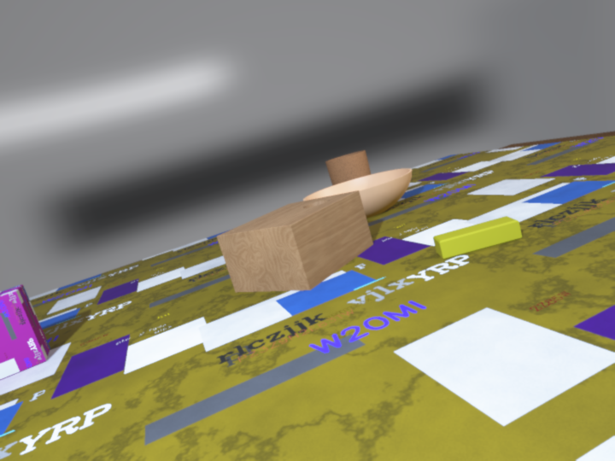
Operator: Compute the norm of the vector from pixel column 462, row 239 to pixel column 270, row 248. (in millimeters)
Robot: 163
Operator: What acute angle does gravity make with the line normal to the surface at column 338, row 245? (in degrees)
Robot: 90
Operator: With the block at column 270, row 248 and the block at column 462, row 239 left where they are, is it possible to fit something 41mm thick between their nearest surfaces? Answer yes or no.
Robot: Yes
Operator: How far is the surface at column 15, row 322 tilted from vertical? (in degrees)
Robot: 0
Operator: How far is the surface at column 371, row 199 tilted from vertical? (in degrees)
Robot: 32
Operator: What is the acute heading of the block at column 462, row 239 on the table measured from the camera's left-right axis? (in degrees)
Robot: 1
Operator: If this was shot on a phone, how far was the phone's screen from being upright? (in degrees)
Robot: 11
